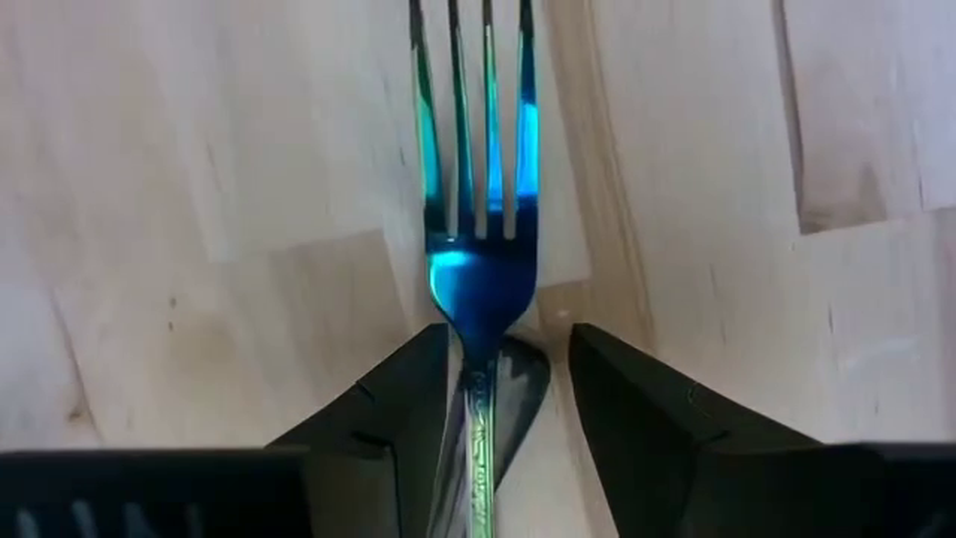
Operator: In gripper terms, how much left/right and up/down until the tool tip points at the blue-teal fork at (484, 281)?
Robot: left: 0.9 cm, then up: 1.6 cm
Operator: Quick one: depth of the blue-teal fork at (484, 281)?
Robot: 10.4 cm
